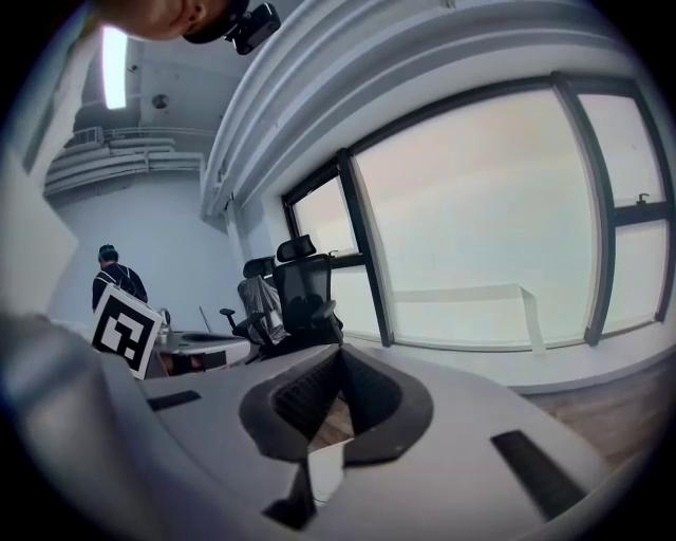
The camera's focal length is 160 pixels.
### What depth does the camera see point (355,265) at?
Approximately 1389mm.

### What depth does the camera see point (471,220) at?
Approximately 802mm.

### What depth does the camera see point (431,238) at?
Approximately 993mm.

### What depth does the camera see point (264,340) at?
Approximately 1021mm.

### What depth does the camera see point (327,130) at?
Approximately 890mm.

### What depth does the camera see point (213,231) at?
Approximately 2057mm.

